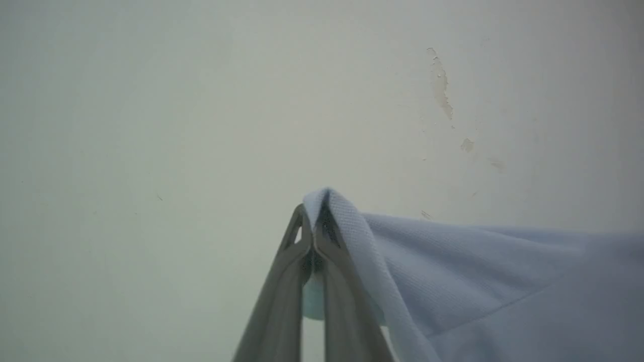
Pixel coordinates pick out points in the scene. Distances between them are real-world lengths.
point [550, 135] distance from point [437, 65]	19.0 centimetres
depth at point [164, 347]	32.8 centimetres
point [437, 65] depth (from camera)	34.2 centimetres
point [65, 187] distance from lens	33.9 centimetres
